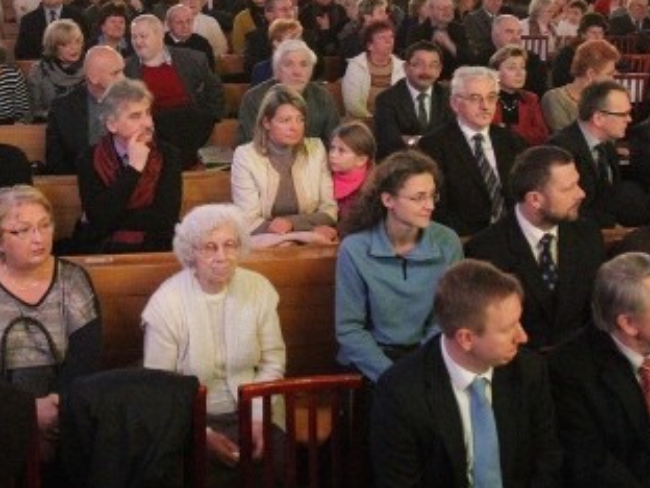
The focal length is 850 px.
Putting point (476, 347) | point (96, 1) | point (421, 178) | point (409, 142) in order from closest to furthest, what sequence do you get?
point (476, 347) < point (421, 178) < point (409, 142) < point (96, 1)

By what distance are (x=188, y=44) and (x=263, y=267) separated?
3.43 meters

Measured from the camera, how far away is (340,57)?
7.35m

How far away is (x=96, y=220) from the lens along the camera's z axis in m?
4.02

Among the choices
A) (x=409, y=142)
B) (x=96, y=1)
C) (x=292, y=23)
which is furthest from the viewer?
(x=96, y=1)

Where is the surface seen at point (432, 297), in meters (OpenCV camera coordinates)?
(0.40, 0.19, 3.38)

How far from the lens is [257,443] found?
10.4 feet

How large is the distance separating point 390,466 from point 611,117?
2537 millimetres

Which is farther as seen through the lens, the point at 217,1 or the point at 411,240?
the point at 217,1

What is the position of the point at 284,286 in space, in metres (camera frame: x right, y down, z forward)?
(-0.19, 0.17, 3.68)

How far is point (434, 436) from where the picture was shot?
8.49ft

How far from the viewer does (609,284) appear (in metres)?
2.75

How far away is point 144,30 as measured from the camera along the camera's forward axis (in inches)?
203

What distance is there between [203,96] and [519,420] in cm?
350

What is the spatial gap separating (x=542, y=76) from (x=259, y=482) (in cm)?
513

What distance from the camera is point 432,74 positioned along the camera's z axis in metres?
5.13

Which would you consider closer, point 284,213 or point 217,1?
point 284,213

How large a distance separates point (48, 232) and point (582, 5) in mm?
6919

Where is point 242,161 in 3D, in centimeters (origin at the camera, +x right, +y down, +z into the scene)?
(-41, -41, 410)

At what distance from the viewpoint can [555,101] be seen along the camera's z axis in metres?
5.51

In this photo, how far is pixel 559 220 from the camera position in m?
3.44

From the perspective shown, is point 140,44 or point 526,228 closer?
point 526,228

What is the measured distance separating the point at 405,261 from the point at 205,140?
2.60 m
